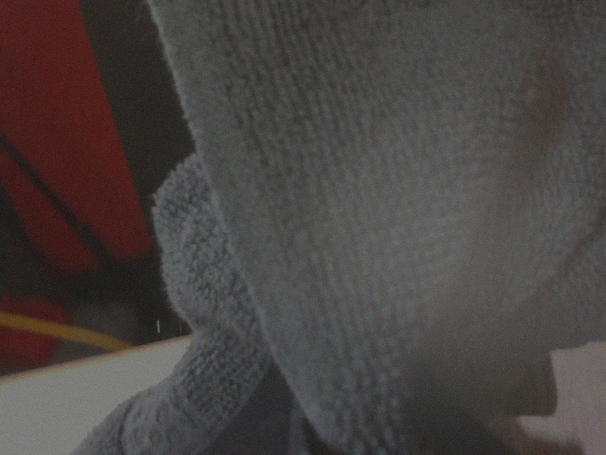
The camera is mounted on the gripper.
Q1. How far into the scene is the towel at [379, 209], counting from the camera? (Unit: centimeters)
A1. 9.8 cm

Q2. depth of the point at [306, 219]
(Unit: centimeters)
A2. 9.7 cm

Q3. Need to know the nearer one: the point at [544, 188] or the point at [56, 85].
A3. the point at [544, 188]

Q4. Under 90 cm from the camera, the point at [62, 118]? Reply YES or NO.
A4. NO

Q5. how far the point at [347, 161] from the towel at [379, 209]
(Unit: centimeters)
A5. 1.0 cm

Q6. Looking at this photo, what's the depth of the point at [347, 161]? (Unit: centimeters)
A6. 9.9 cm

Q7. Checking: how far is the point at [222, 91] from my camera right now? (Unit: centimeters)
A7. 10.2 cm

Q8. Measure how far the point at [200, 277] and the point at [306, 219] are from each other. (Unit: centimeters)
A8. 3.2 cm

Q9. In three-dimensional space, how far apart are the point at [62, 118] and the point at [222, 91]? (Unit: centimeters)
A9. 113.9 cm

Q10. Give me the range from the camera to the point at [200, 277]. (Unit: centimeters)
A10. 11.7 cm

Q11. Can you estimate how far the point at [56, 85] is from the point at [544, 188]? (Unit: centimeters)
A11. 113.7 cm

